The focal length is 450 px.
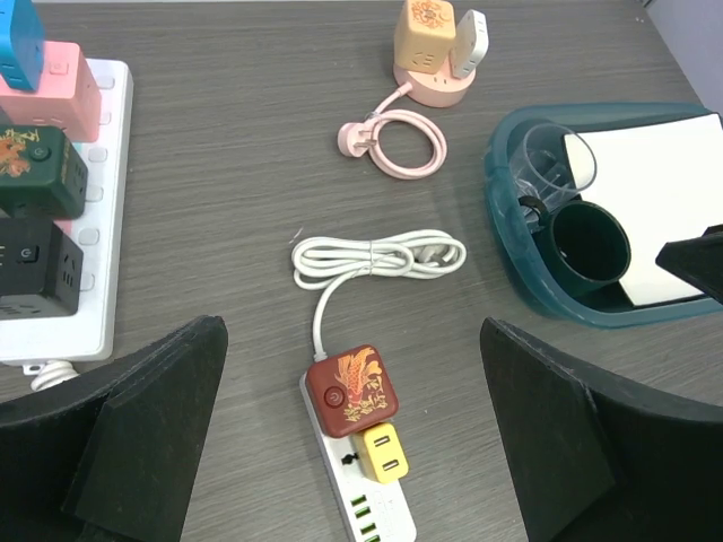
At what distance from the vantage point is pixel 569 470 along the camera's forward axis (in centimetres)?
8.9

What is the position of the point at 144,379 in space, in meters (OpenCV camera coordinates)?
(-0.046, 0.022, 0.092)

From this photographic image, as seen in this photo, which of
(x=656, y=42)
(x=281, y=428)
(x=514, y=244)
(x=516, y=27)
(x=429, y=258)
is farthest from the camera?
(x=656, y=42)

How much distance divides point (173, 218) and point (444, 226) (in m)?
0.285

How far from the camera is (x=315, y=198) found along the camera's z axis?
474 mm

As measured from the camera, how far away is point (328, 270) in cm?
42.0

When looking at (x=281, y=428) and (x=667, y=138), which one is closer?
(x=281, y=428)

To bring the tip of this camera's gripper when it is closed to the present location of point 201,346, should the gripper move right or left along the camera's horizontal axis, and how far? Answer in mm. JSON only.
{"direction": "left", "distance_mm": 42}

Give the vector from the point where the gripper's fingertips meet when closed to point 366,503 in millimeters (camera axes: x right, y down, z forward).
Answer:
(6, 166, 204)

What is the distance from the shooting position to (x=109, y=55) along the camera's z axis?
1.574 feet

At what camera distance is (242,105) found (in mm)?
495

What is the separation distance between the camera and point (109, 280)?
14.69 inches

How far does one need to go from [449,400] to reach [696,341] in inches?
13.10

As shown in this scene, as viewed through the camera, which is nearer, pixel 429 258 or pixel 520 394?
pixel 520 394

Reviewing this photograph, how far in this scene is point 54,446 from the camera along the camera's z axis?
0.214 ft

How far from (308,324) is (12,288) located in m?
0.229

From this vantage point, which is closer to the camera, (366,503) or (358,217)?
(366,503)

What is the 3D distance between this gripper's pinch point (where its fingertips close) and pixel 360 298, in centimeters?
29.7

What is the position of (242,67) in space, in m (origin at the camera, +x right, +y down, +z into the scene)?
(-0.140, -0.240, 0.514)

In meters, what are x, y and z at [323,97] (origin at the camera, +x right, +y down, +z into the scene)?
(-0.046, -0.208, 0.524)

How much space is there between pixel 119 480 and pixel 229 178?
1.352ft

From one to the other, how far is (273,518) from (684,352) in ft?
1.599

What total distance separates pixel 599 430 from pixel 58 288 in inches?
14.22

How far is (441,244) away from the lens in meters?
0.444

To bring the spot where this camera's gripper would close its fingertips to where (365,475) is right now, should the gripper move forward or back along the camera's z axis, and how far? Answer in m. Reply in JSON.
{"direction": "forward", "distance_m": 0.210}

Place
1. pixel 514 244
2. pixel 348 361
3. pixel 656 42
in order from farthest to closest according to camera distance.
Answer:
pixel 656 42
pixel 514 244
pixel 348 361

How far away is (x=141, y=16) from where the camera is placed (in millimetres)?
508
